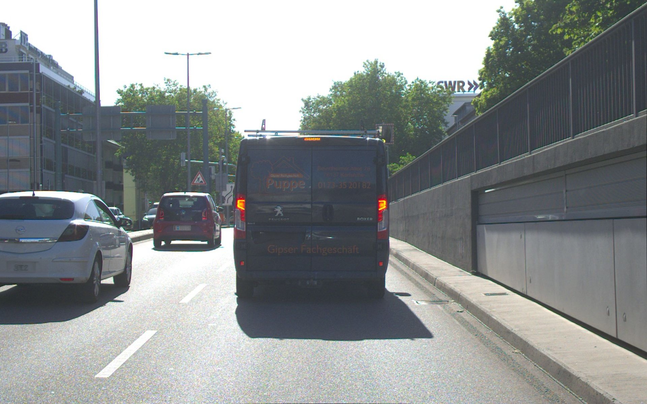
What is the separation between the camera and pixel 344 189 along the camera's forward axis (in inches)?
571

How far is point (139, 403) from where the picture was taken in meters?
8.10

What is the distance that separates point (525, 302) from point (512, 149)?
379cm

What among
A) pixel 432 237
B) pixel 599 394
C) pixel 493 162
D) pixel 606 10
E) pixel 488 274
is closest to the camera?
pixel 599 394

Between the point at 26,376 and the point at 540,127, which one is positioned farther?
the point at 540,127

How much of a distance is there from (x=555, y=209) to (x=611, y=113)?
1.76 metres

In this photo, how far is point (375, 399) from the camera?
8.36 meters

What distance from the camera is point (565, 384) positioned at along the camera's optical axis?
892 cm

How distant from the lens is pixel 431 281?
1880 cm

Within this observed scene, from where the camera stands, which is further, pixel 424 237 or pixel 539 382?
pixel 424 237

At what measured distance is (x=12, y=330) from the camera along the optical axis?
12030 millimetres

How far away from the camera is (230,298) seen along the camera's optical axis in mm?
15925

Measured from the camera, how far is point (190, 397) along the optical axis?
841 centimetres

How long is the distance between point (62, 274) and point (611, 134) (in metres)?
6.58

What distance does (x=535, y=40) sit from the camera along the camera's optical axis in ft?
185

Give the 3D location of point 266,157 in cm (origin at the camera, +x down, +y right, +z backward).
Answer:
(-50, -68, -1445)

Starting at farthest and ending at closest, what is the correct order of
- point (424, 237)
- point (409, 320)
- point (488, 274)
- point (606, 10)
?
point (606, 10), point (424, 237), point (488, 274), point (409, 320)

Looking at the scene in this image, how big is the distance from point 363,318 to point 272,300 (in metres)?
2.30

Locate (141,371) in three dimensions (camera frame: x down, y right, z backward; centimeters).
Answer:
(141, -148, -947)

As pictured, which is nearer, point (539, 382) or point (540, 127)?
point (539, 382)

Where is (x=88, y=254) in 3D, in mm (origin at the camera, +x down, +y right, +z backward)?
(677, -2818, -13946)

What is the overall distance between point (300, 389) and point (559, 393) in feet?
6.35

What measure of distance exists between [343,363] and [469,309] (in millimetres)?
4830
